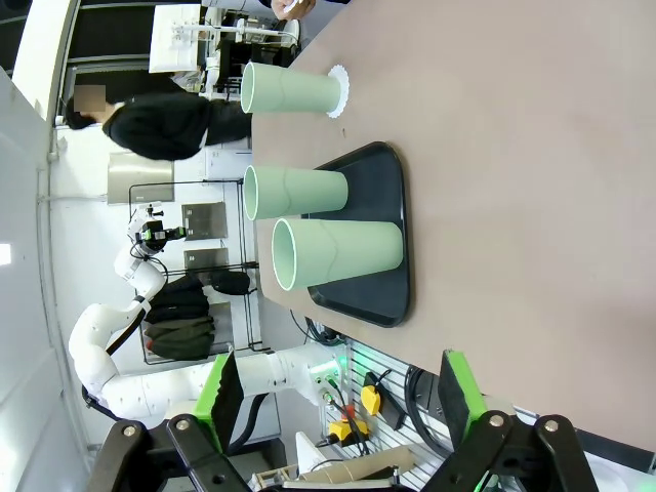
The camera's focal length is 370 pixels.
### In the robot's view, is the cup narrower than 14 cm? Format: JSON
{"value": true}

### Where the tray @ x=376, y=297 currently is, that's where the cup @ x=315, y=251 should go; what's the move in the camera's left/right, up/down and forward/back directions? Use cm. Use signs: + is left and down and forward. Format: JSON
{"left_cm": -8.8, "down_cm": 6.8, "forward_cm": 14.0}

